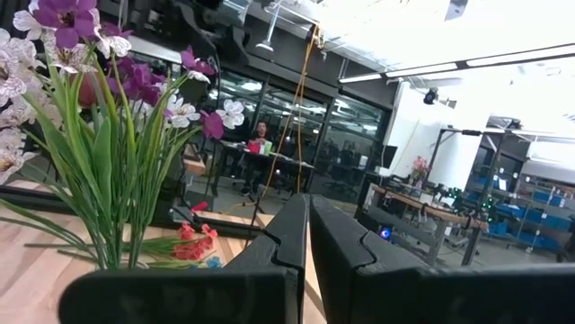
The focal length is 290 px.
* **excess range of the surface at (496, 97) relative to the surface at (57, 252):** 3.84 m
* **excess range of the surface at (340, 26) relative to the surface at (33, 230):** 3.37 m
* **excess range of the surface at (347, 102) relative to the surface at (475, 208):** 1.62 m
